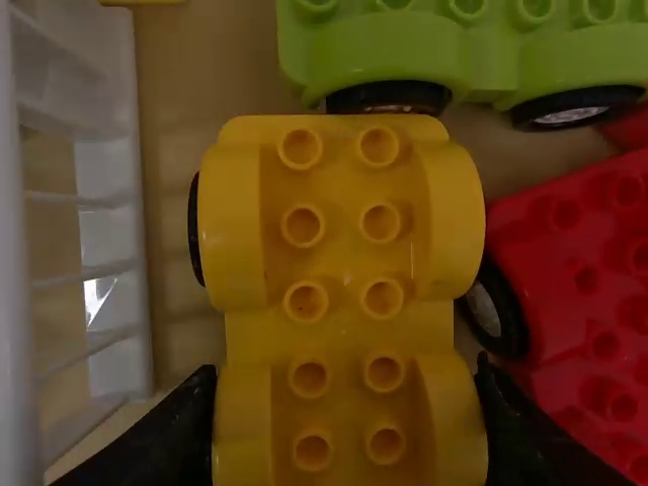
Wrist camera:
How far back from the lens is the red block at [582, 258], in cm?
9.0 centimeters

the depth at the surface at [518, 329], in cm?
9.1 centimeters

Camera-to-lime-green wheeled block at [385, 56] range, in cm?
7.5 centimeters

